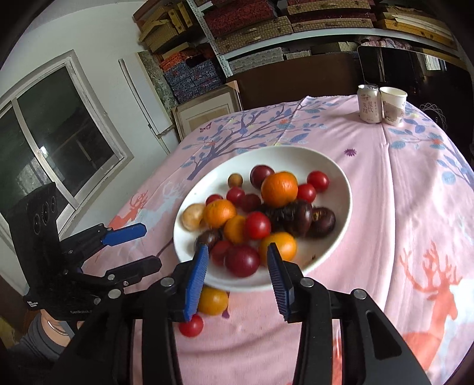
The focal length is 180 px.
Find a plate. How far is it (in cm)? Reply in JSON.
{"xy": [300, 160], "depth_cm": 28.8}
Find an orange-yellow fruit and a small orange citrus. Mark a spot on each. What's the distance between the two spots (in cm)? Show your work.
Orange-yellow fruit: at (278, 190), depth ≈ 20.5 cm
Small orange citrus: at (219, 210), depth ≈ 24.1 cm
Offset across the image ≈ 7.5 cm
Depth offset = 24.1 - 20.5 = 3.6 cm
Distance = √(offset across the image² + depth offset²) = √(7.5² + 3.6²) = 8.3 cm
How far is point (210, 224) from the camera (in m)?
0.242
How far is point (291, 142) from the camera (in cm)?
38.9
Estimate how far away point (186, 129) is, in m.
1.465
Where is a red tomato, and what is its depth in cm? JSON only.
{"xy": [193, 328], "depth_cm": 15.9}
